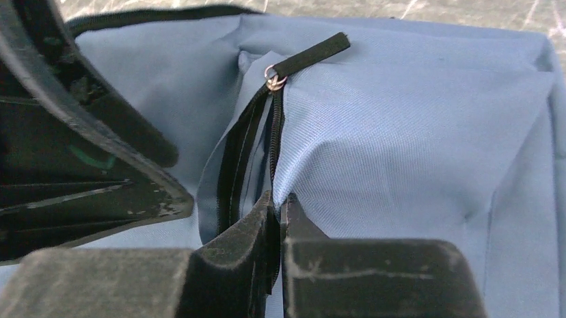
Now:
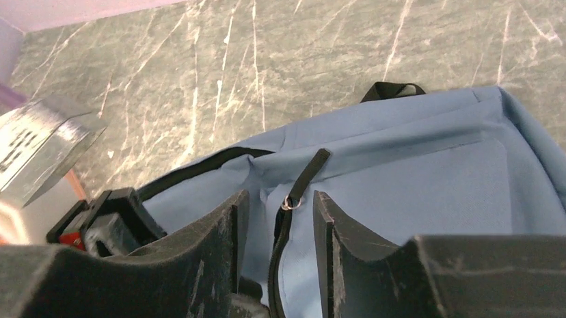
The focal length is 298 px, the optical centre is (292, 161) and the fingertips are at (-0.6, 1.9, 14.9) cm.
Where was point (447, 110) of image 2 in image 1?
[491, 36]
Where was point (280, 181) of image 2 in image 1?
[272, 49]
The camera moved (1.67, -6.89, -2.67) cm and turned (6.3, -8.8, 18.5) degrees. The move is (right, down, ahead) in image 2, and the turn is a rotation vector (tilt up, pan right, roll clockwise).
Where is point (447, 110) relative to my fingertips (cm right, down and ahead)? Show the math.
Match in image 1: (491, 36)
Lens distortion: small
Without the rotation = (491, 36) rotated by (-6.3, 8.8, -18.5) degrees = (501, -5)
Shift in y = -5 - 110 = -115 px
Pixels from centre = -5 - 161 = -166 px
Depth = (focal length · move down - pixels from centre · move ahead) / shift = (298 · (-6.89) - (-166) · (-2.67)) / (-115) = (-2053.22 - 443.22) / (-115) = -2496.44 / (-115) = 21.7 cm
Right of the camera = (x - centre x) · depth / focal length = (447 - 292) · 21.7 / 298 = 11.3 cm
Down from the camera = (y - centre y) · depth / focal length = (110 - 161) · 21.7 / 298 = -3.7 cm
Offset = (right, down, depth) - fingertips = (11.3, -3.7, 21.7) - (-0.6, 1.9, 14.9) = (11.9, -5.6, 6.8) cm
Between the fingers? no
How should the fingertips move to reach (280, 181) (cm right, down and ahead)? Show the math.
Match in image 1: (272, 49)
Lens distortion: small
Without the rotation = (272, 49) rotated by (-6.3, 8.8, -18.5) degrees = (289, 90)
Shift in y = 90 - 181 = -91 px
Pixels from centre = 90 - 161 = -71 px
Depth = (focal length · move down - pixels from centre · move ahead) / shift = (298 · (-6.89) - (-71) · (-2.67)) / (-91) = (-2053.22 - 189.57) / (-91) = -2242.79 / (-91) = 24.6 cm
Right of the camera = (x - centre x) · depth / focal length = (280 - 292) · 24.6 / 298 = -1.0 cm
Down from the camera = (y - centre y) · depth / focal length = (181 - 161) · 24.6 / 298 = 1.7 cm
Offset = (right, down, depth) - fingertips = (-1.0, 1.7, 24.6) - (-0.6, 1.9, 14.9) = (-0.4, -0.2, 9.7) cm
Between the fingers? no
